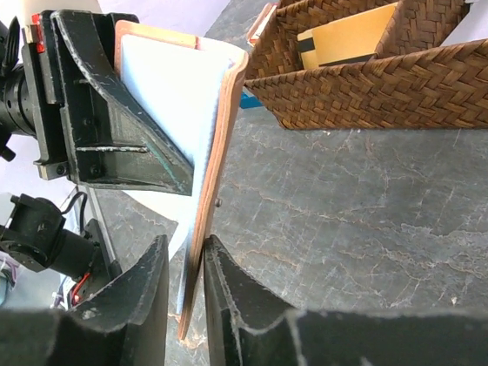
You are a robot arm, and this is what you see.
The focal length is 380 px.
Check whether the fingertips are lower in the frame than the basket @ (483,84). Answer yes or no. Yes
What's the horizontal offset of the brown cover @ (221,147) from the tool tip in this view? Right 0.5 inches
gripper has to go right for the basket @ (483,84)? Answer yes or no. Yes
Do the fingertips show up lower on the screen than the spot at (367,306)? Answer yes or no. No
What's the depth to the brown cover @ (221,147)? 4.9 inches
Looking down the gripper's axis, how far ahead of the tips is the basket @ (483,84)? 4.4 inches
